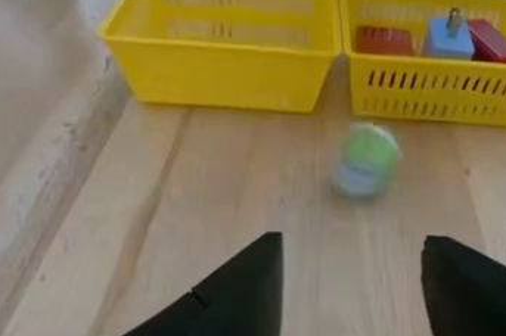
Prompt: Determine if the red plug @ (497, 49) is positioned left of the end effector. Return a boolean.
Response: false

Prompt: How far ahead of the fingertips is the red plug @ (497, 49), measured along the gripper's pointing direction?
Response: 246 mm or so.

